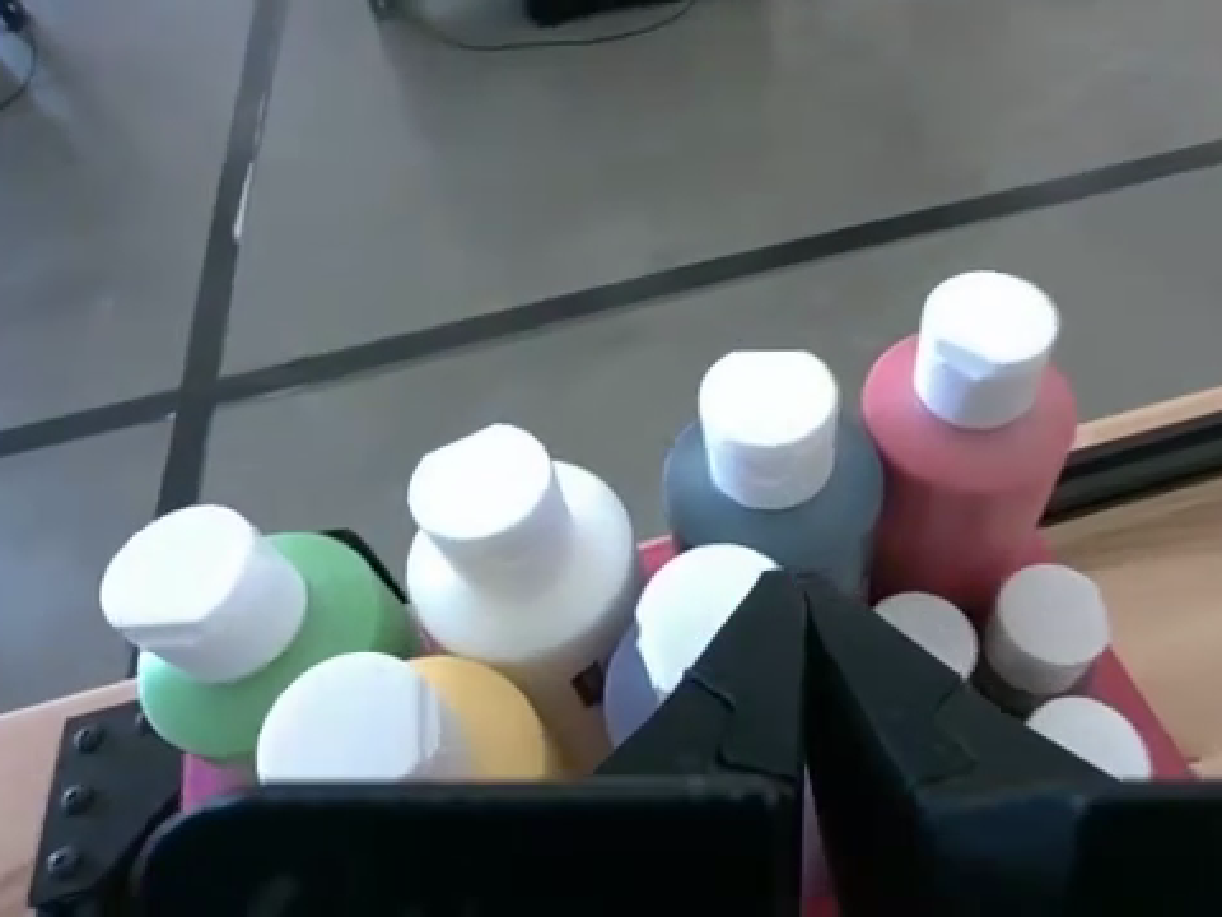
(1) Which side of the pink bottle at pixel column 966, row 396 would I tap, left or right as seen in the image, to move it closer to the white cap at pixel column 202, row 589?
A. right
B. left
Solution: A. right
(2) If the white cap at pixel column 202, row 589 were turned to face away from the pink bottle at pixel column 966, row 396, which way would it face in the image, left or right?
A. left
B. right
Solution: A. left
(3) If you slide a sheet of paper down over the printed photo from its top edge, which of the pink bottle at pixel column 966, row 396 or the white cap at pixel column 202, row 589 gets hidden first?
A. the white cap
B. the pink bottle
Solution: B. the pink bottle
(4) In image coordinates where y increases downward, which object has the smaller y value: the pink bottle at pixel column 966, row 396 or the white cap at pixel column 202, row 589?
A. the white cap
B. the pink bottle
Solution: B. the pink bottle
